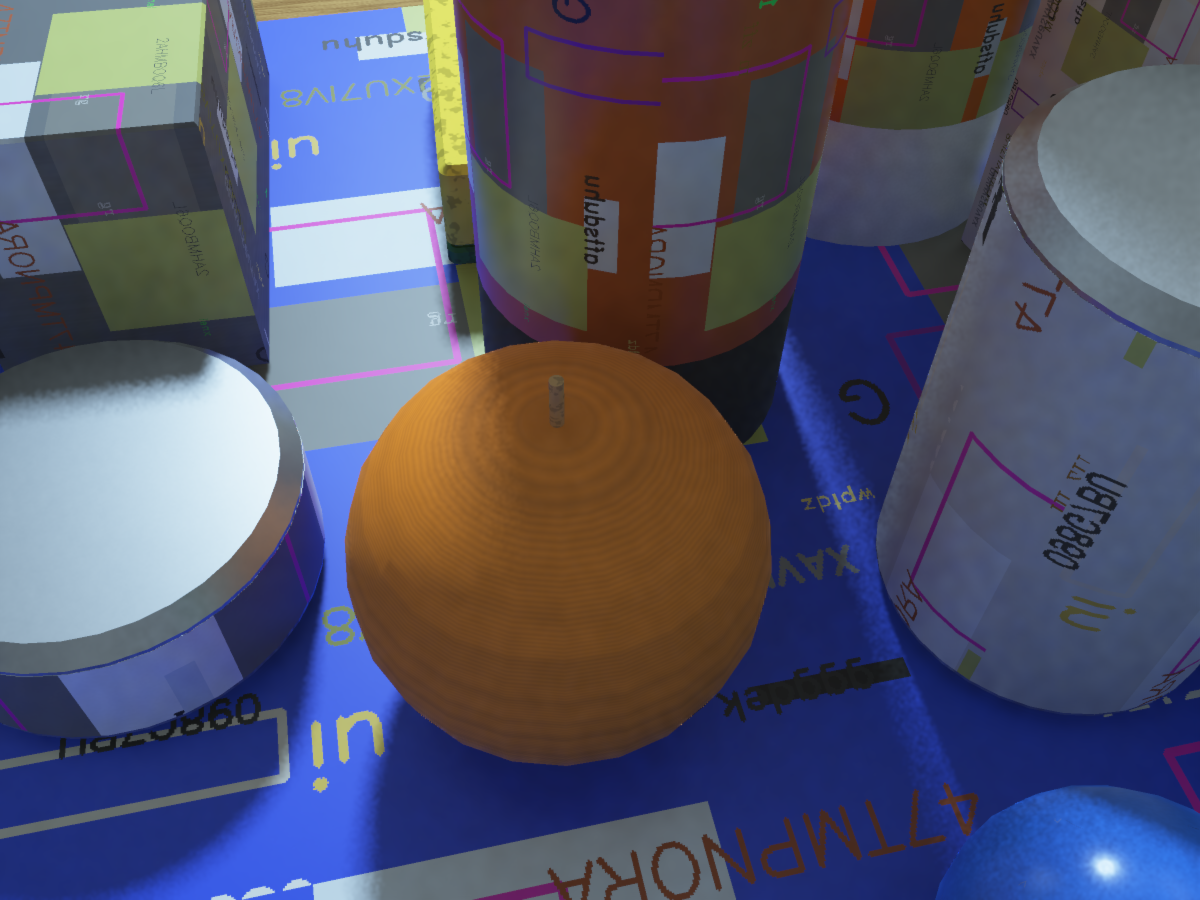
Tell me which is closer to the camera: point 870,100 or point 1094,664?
point 1094,664

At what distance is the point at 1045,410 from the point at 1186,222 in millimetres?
34

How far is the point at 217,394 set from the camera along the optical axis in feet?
0.808

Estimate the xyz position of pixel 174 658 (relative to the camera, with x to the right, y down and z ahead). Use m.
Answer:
(-0.081, 0.040, 0.218)

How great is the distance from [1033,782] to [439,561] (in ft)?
0.431

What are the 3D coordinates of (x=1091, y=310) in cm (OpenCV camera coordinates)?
(7.2, -2.0, 16.7)

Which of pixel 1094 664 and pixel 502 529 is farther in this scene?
pixel 1094 664

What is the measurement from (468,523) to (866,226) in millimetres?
189

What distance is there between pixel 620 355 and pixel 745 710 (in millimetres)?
82

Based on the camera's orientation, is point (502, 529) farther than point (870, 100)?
No

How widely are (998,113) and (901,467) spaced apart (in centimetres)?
12.6

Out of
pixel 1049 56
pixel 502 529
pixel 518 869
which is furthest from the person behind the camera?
pixel 1049 56

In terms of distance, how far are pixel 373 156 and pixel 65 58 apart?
111 millimetres

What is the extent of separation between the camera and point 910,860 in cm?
22.0

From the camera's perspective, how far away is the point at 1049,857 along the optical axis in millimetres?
170

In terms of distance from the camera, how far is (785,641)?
250 mm

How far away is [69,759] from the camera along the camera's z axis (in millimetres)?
231

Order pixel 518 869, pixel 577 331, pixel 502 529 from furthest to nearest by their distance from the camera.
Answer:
pixel 577 331 → pixel 518 869 → pixel 502 529

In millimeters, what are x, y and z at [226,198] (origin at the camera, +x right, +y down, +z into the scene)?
(-87, -58, 266)

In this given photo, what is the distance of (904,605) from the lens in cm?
24.6

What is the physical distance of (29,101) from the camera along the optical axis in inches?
9.70

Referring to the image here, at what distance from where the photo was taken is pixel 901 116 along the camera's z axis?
29.9cm

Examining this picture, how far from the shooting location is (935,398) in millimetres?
217
